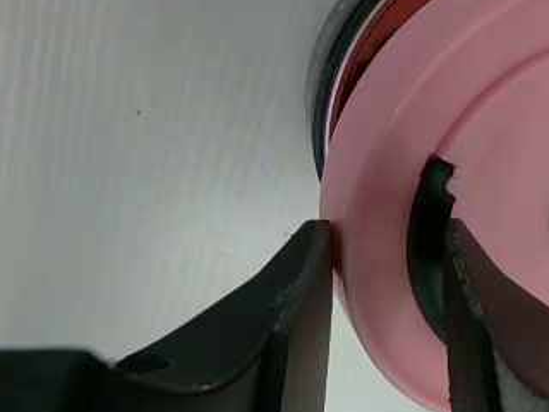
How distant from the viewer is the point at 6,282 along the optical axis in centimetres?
25.9

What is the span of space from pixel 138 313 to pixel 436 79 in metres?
0.173

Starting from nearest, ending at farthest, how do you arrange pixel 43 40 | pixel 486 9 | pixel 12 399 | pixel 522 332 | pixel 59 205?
pixel 12 399 → pixel 522 332 → pixel 486 9 → pixel 43 40 → pixel 59 205

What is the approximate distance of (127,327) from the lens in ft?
0.878

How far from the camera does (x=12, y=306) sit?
26.2 cm

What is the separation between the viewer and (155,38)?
23.0cm

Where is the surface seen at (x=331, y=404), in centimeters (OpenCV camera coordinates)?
(2.5, 8.2, 28.5)

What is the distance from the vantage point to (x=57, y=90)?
0.235 metres

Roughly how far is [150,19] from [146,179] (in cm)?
5.6

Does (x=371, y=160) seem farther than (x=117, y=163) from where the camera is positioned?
No

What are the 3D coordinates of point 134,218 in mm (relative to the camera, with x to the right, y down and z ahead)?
(-49, 4, 253)

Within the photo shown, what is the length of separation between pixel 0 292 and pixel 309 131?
0.410 feet

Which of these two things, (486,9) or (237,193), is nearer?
(486,9)

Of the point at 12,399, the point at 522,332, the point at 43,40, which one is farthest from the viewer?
the point at 43,40

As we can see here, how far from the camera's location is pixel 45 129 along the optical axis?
0.240m

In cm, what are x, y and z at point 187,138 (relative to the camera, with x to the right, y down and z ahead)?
(-3.0, -2.4, 24.3)

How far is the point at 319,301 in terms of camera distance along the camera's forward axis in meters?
0.116

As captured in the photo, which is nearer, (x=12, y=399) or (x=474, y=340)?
(x=12, y=399)

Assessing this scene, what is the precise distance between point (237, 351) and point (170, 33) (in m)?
0.168

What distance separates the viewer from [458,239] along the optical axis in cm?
12.5

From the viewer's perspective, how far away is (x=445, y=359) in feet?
0.524

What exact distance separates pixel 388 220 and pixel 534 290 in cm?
4.6
